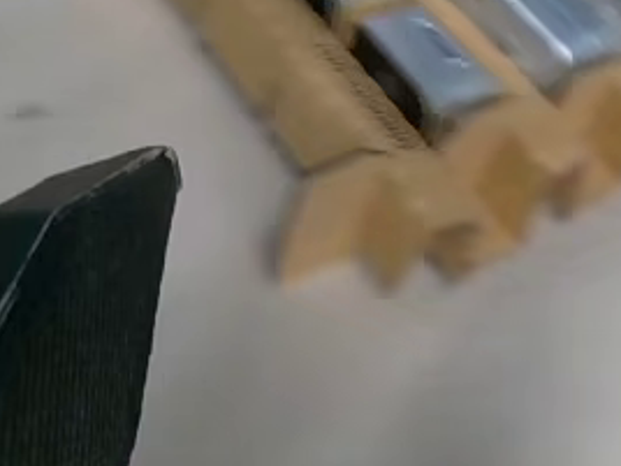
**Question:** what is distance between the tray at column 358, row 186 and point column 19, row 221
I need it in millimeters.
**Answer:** That's roughly 163 millimeters.

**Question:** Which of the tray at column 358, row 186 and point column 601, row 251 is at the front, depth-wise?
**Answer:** That would be the tray at column 358, row 186.

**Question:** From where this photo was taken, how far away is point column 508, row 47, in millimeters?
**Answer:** It's about 268 millimeters away.

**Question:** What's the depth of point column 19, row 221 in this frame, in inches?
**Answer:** Roughly 3.0 inches from the viewpoint.

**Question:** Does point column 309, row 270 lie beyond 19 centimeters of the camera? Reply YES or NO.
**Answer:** YES.

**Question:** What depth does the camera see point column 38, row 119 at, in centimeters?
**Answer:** Around 26.9 centimeters.

